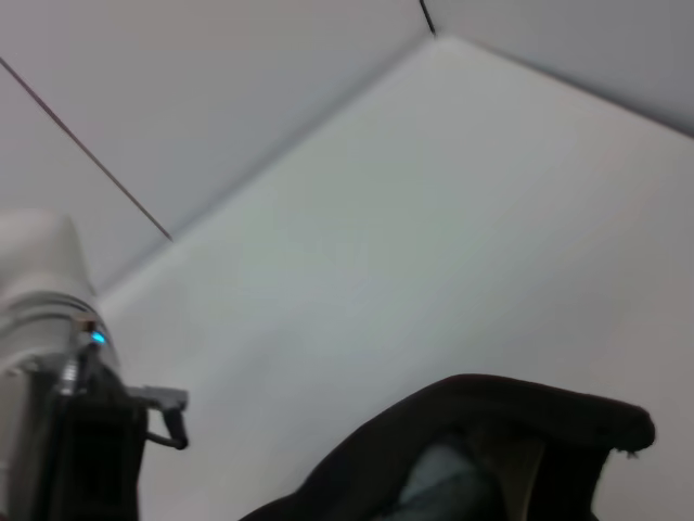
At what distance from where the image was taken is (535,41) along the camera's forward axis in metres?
0.642

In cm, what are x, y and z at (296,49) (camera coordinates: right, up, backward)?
(-6.4, 23.5, -73.1)

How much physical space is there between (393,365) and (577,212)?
19.4 cm

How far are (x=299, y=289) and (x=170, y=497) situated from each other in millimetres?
209

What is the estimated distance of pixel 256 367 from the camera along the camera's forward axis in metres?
0.582

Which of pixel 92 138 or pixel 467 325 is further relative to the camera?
pixel 92 138

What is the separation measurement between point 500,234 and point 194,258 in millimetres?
344

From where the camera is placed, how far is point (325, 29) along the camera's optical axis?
28.98 inches

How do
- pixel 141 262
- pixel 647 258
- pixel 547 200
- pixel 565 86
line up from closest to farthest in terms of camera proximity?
1. pixel 647 258
2. pixel 547 200
3. pixel 565 86
4. pixel 141 262

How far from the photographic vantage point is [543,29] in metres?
0.618

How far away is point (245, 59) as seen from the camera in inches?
27.91

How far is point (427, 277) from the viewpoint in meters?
0.560

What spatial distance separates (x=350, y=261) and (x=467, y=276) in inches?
4.77

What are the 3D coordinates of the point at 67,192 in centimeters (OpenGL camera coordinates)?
(-29.8, 7.2, -69.0)

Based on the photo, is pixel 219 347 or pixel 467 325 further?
pixel 219 347

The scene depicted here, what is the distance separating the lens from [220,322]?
0.639m

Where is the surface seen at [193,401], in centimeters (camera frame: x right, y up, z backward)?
(-14.4, -12.4, -59.0)

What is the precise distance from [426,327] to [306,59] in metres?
0.371

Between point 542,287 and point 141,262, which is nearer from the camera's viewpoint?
point 542,287

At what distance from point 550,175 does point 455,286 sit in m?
0.132

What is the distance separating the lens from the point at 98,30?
62.9 cm

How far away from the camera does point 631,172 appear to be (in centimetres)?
53.6

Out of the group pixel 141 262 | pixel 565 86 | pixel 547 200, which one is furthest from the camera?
pixel 141 262
